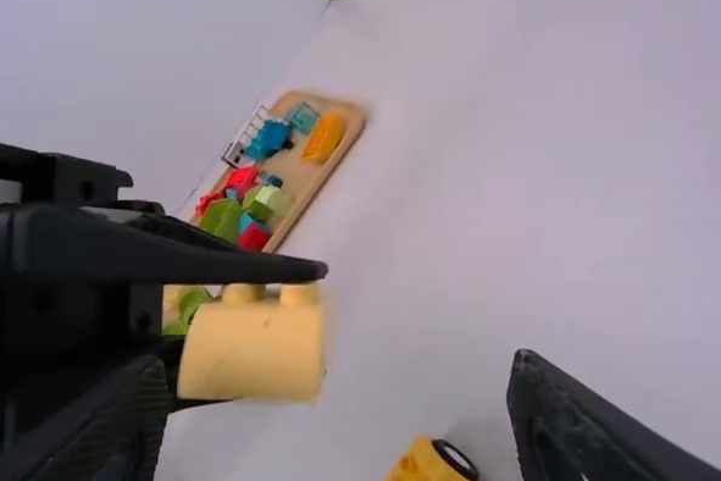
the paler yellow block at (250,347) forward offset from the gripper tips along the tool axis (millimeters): 15
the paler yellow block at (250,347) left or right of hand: left
